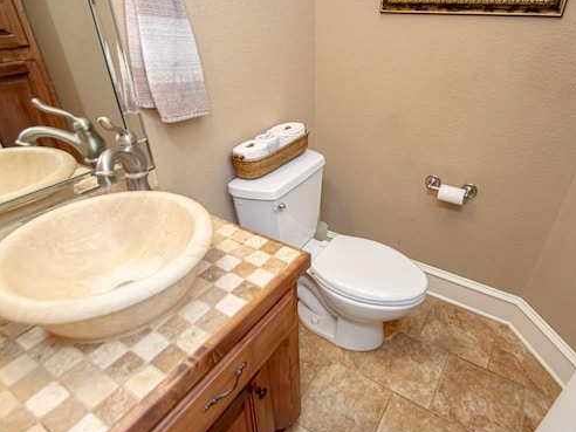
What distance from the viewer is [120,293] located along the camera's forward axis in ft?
1.72

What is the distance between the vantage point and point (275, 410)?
103cm

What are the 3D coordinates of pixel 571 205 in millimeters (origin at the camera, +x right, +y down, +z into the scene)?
(1089, -41, 1177)

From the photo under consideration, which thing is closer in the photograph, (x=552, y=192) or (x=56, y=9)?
(x=56, y=9)

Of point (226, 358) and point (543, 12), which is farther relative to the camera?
point (543, 12)

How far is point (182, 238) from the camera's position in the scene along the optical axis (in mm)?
766

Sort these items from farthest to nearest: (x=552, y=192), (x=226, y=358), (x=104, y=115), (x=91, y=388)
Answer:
1. (x=552, y=192)
2. (x=104, y=115)
3. (x=226, y=358)
4. (x=91, y=388)

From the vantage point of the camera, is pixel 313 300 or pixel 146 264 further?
pixel 313 300

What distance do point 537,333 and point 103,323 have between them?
168 centimetres

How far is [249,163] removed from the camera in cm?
120

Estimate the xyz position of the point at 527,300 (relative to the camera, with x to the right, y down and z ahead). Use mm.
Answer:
(1127, 396, 1448)

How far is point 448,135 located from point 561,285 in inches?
30.1

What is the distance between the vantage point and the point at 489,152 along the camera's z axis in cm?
131

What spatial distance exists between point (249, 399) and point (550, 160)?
1.34 meters

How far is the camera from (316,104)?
5.55 feet

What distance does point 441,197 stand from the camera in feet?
4.70

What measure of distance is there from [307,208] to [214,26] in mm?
722

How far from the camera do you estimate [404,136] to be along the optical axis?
4.91 ft

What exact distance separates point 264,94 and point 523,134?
1.02 m

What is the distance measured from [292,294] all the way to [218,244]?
23 centimetres

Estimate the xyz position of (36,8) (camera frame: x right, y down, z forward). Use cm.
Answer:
(-57, -47, 83)

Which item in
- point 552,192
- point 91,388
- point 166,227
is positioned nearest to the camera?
point 91,388

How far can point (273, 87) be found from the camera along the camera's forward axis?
1388mm
